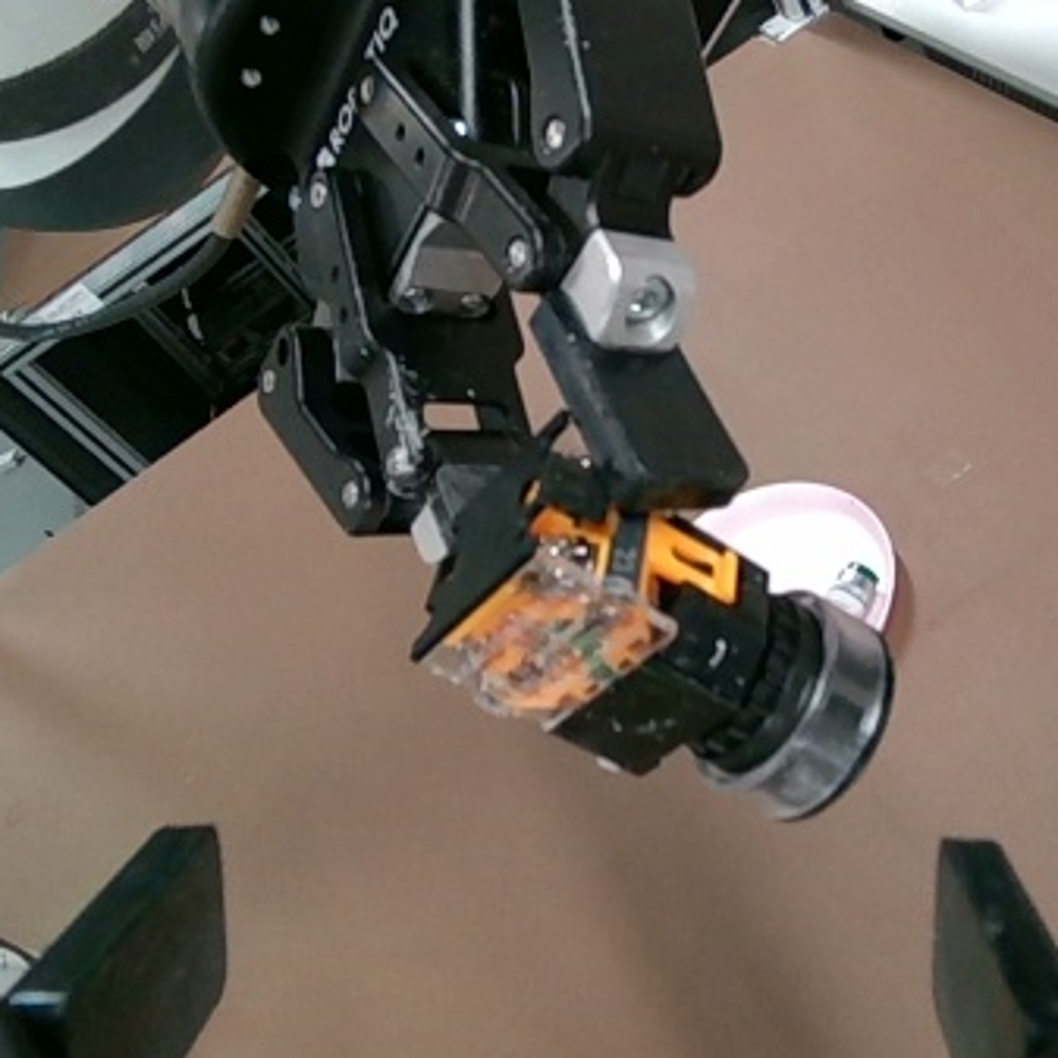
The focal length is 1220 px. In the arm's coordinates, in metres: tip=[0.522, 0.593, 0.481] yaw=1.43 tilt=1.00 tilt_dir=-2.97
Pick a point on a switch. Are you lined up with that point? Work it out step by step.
Switch: at (648, 645)
Going straight down, the gripper lands: below the image
Error right in the image ~ -0.010 m
Error up in the image ~ 0.063 m
Image right, in the arm's axes = (cos(yaw), sin(yaw)) = (cos(1.43), sin(1.43)) = (0.140, 0.990)
Image up, in the arm's axes = (-sin(yaw), cos(yaw)) = (-0.990, 0.140)
Move = error right * image right + error up * image up = -0.010 * (0.140, 0.990) + 0.063 * (-0.990, 0.140) = (-0.064, -0.001) m
Goal = tip + move = (0.522, 0.593) + (-0.064, -0.001) = (0.458, 0.592) m
Distance to move = sqrt((-0.064)**2 + (-0.001)**2) = 0.064 m
Lined up (within 0.02 m)? 0.064 >= 0.02, so no
